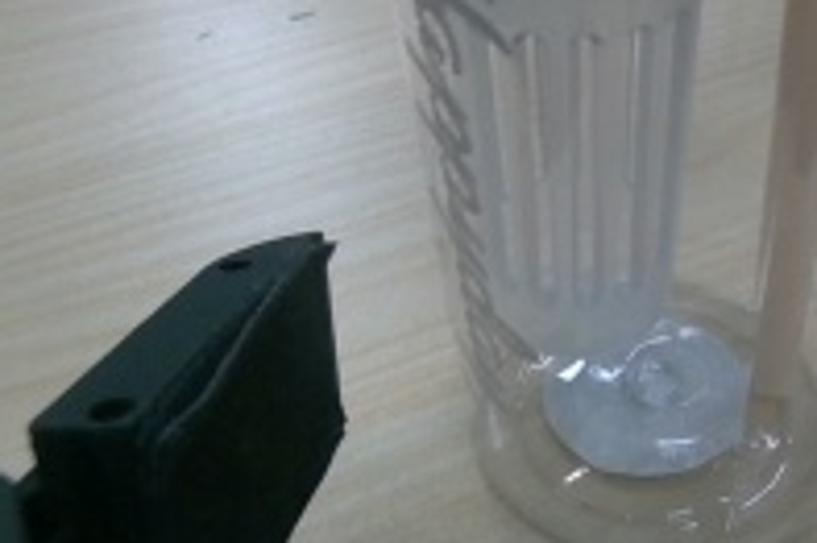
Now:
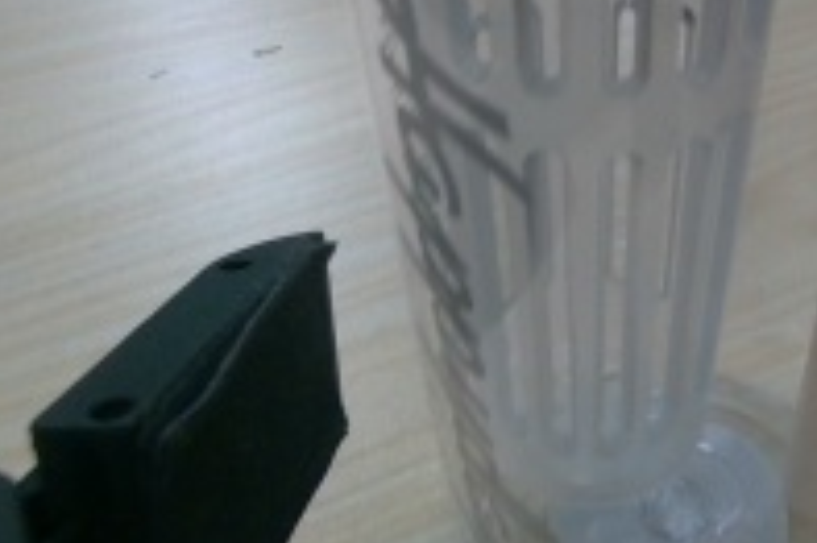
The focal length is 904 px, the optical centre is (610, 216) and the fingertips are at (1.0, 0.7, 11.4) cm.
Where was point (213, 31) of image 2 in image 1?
out of view
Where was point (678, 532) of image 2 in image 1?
[653, 403]
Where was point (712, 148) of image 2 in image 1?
[658, 33]
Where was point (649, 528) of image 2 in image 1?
[628, 398]
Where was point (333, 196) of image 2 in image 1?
[361, 137]
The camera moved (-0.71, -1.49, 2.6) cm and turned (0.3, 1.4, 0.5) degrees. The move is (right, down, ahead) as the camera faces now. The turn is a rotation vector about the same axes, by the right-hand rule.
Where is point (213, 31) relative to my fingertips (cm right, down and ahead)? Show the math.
Match in image 1: out of view, so can't triangulate
Depth by eye ≈ 30.6 cm
Right of the camera = (x - centre x) · depth / focal length = (213 - 610) · 30.6 / 904 = -13.4 cm
Down from the camera = (y - centre y) · depth / focal length = (31 - 216) · 30.6 / 904 = -6.3 cm
Offset = (right, down, depth) - fingertips = (-13.4, -6.3, 30.6) - (1.0, 0.7, 11.4) = (-14.4, -7.0, 19.2) cm
Would closing now pinch that exact spot? no
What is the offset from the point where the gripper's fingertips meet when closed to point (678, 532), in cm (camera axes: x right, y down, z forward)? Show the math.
Match in image 1: (653, 403)
Lens distortion: small
Corrected for the turn = (653, 403) rotated by (-0.3, -1.4, -0.5) degrees = (633, 407)
Parallax in y = 407 - 532 = -125 px
Pixels from centre = 407 - 216 = 191 px
Depth = (focal length · move down - pixels from centre · move ahead) / parallax = (904 · (-1.49) - 191 · 2.6) / (-125) = (-1346.96 - 496.6) / (-125) = -1843.56 / (-125) = 14.7 cm
Right of the camera = (x - centre x) · depth / focal length = (678 - 610) · 14.7 / 904 = 1.1 cm
Down from the camera = (y - centre y) · depth / focal length = (532 - 216) · 14.7 / 904 = 5.1 cm
Offset = (right, down, depth) - fingertips = (1.1, 5.1, 14.7) - (1.0, 0.7, 11.4) = (0.1, 4.4, 3.3) cm
Would closing now pinch that exact spot? no
